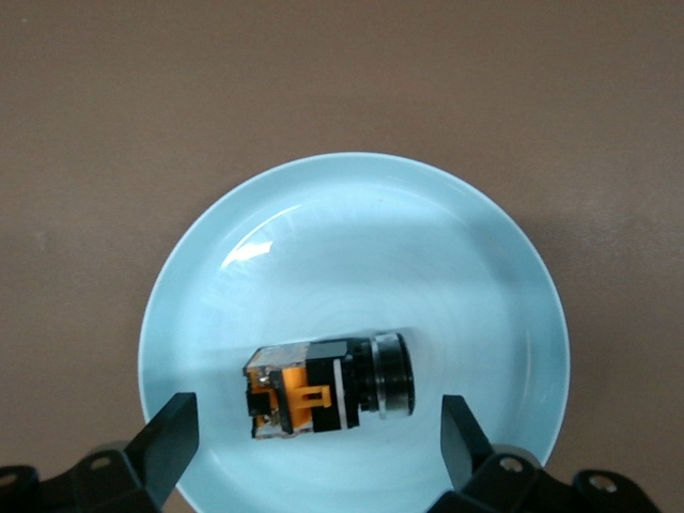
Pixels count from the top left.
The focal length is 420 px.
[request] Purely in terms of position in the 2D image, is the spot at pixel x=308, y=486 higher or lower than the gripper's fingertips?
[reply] lower
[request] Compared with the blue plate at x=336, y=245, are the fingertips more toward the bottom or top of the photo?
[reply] bottom
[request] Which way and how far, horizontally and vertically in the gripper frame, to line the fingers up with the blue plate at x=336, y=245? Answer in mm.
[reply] 6 right; 67 up
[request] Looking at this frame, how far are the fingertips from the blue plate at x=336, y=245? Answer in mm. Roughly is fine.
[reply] 74
